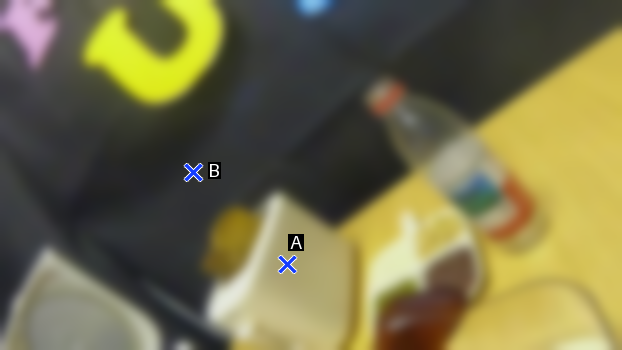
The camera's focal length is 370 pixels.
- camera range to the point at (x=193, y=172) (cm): 87.3
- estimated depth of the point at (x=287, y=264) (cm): 46.0
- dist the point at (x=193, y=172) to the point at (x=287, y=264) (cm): 50.9
